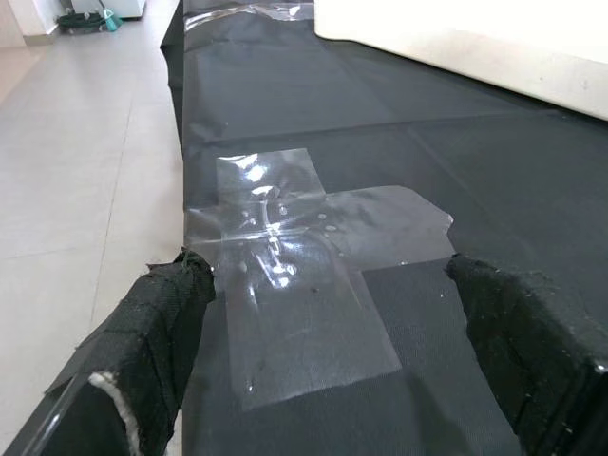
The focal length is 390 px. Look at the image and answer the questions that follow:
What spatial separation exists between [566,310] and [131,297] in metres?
0.081

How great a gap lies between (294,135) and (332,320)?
0.156 m

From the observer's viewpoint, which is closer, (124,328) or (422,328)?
(124,328)

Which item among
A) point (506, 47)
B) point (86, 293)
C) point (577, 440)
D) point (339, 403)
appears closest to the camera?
point (577, 440)

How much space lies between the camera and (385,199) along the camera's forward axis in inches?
8.87

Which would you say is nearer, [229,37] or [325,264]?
[325,264]

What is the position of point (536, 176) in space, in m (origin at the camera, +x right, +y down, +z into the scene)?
(0.146, -0.033, 0.244)

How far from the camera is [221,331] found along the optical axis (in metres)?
0.162

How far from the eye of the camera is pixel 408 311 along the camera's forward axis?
0.557ft

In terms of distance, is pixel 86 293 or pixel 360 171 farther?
pixel 86 293

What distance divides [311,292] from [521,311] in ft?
0.366

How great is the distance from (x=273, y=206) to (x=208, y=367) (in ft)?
0.324

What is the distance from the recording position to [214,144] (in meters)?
0.268

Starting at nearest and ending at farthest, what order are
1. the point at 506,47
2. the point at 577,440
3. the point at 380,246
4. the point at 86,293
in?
the point at 577,440
the point at 380,246
the point at 506,47
the point at 86,293

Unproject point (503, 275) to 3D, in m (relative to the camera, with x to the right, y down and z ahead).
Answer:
(0.042, 0.010, 0.082)

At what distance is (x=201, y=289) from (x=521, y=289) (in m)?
0.071

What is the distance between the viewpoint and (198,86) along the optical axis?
0.335 meters

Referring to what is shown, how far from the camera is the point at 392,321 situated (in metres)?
0.166

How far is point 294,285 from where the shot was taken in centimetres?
18.0

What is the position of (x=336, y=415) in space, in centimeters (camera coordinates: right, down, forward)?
(1.1, 6.8, 13.7)

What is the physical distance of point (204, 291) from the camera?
98mm

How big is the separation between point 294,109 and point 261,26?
204 millimetres

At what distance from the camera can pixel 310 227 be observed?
20.8 centimetres
